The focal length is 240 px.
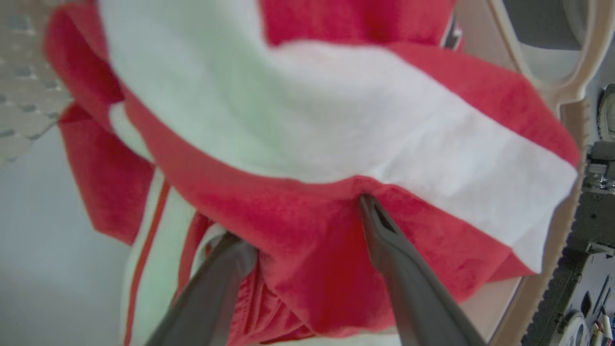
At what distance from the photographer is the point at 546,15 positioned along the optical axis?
19.6cm

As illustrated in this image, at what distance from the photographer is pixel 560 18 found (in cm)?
19.2
